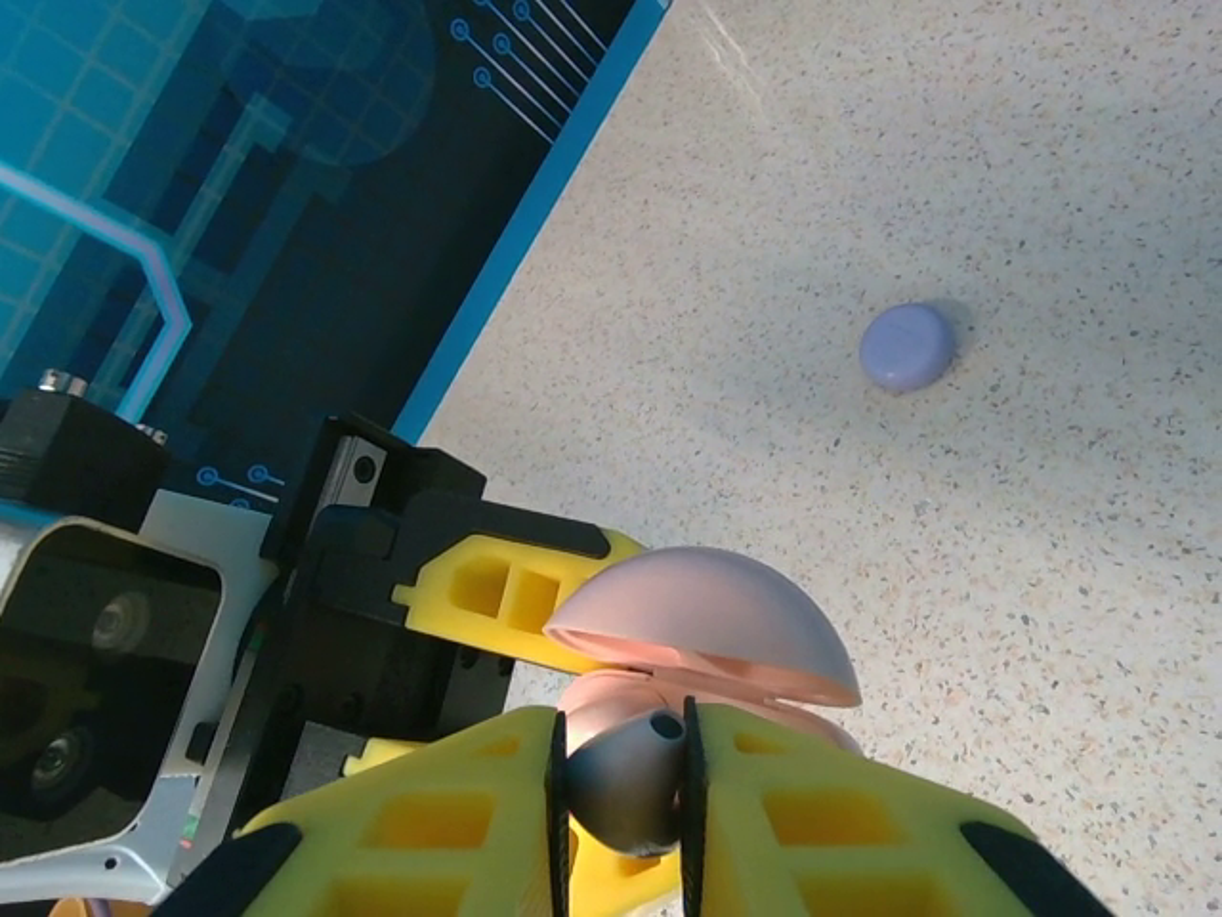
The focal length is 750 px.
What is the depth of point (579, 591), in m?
0.113
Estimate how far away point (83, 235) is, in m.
0.565
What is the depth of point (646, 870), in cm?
11.4
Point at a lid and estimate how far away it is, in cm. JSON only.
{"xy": [701, 616], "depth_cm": 10.1}
